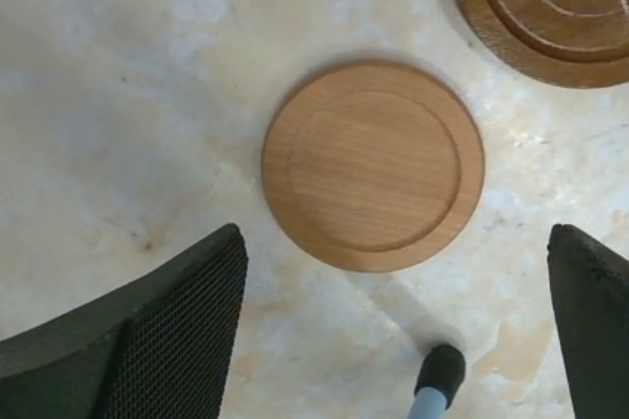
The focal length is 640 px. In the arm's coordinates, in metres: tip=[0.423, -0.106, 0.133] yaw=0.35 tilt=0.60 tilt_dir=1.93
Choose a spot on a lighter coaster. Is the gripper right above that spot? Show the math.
Lighter coaster: at (373, 166)
Where the gripper would land: (396, 137)
Offset right in the image ≈ -0.009 m
Offset up in the image ≈ -0.012 m
Image right, in the arm's axes = (cos(yaw), sin(yaw)) = (cos(0.35), sin(0.35)) = (0.939, 0.343)
Image up, in the arm's axes = (-sin(yaw), cos(yaw)) = (-0.343, 0.939)
Move = offset right · image right + offset up · image up = -0.009 · (0.939, 0.343) + (-0.012) · (-0.343, 0.939) = (-0.004, -0.014) m
Target = tip + move = (0.423, -0.106) + (-0.004, -0.014) = (0.419, -0.120) m
Length of the move = √((-0.004)² + (-0.014)²) = 0.015 m
Lined up (within 0.02 m)? 0.015 < 0.02, so yes
